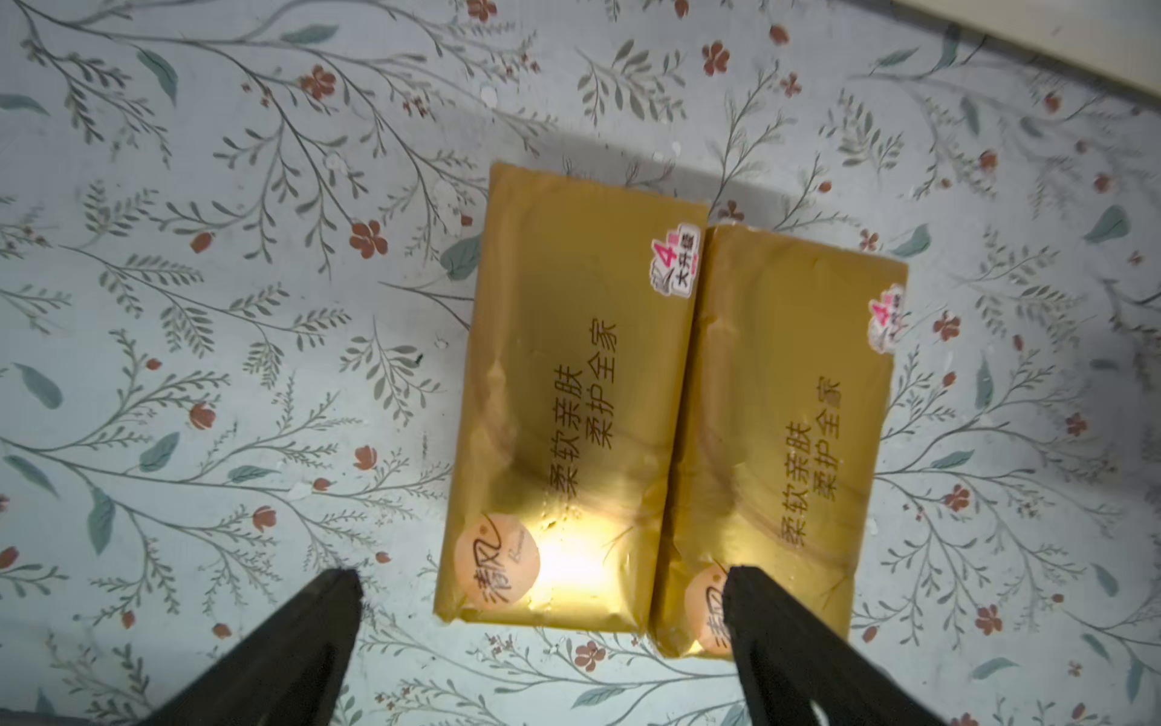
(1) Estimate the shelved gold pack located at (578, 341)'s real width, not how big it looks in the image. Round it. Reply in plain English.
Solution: It's about 8 cm across.
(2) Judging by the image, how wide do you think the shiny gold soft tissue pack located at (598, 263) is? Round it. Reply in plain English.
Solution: Something like 15 cm.
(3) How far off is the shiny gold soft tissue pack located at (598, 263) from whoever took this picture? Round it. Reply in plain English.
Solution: Estimated at 14 cm.
